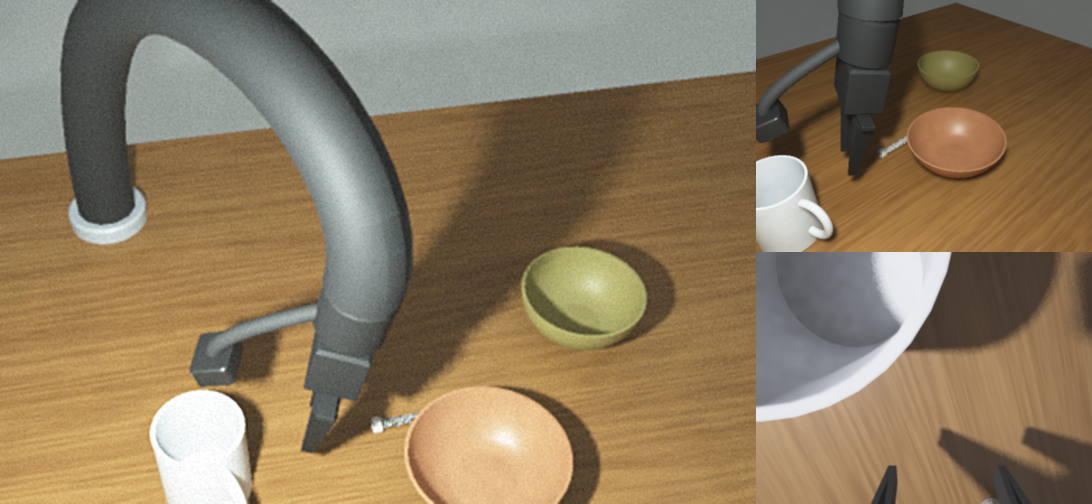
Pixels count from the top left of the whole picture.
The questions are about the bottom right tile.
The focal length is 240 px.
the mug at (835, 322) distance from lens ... 130 mm
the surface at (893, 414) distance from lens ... 150 mm
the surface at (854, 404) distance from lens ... 147 mm
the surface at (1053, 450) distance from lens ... 161 mm
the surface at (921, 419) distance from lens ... 152 mm
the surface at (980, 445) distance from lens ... 158 mm
